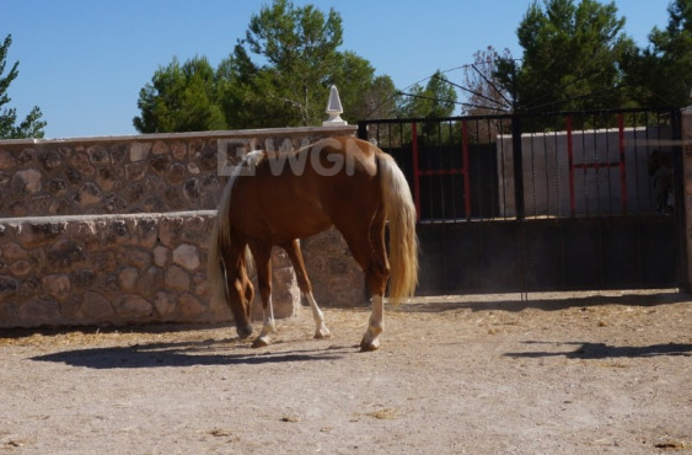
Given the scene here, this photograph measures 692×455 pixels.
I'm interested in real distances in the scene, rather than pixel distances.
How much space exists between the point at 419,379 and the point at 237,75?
48.6m

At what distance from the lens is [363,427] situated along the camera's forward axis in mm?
4535

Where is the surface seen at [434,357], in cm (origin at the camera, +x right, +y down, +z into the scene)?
(59, 86, 641)

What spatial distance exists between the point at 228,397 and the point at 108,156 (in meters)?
5.53

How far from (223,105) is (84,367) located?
4445cm

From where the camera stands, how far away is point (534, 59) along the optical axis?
39090mm

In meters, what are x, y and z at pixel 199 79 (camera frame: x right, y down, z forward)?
(-8.40, -8.50, 52.76)

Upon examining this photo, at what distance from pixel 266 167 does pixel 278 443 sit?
10.3 feet

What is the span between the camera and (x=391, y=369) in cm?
600

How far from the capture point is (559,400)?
5.00 metres

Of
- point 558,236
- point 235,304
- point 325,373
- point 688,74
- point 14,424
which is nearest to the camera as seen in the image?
point 14,424

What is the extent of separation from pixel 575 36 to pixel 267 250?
1335 inches

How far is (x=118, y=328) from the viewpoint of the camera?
7692 millimetres

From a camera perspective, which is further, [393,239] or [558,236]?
[558,236]

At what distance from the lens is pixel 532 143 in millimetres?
15124

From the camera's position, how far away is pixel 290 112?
1841 inches

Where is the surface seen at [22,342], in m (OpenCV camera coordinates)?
(-2.51, 0.88, 7.22)

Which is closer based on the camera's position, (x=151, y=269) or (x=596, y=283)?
(x=151, y=269)

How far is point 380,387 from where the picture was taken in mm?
5444

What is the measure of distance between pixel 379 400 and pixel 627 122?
71.9 ft

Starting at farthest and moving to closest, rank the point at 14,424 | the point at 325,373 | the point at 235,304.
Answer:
the point at 235,304 > the point at 325,373 > the point at 14,424

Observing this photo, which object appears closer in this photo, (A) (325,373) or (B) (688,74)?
(A) (325,373)

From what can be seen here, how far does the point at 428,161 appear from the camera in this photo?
41.8 ft
